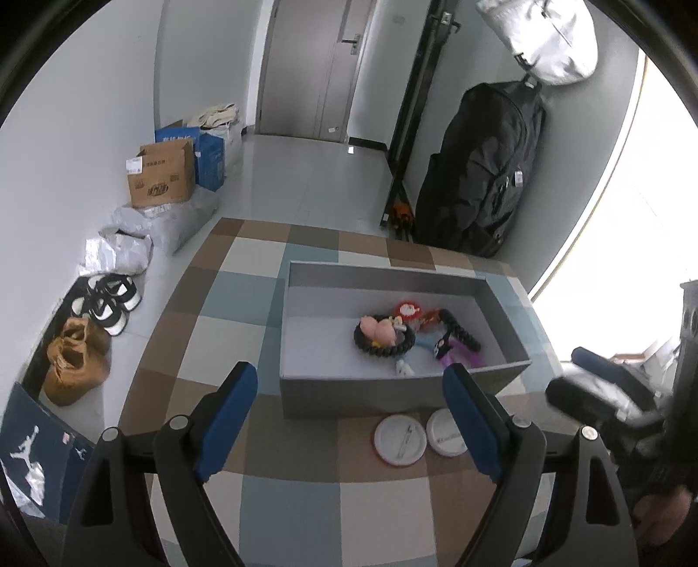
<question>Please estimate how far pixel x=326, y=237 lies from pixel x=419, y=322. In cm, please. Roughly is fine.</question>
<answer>17</answer>
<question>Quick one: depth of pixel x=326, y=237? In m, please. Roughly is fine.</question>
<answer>0.34</answer>
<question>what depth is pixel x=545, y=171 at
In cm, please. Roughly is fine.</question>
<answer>38</answer>
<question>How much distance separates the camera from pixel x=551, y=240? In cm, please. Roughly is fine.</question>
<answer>39</answer>
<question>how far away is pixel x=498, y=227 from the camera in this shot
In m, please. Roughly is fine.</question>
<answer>0.47</answer>
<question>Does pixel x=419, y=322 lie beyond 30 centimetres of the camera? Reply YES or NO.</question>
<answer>NO</answer>
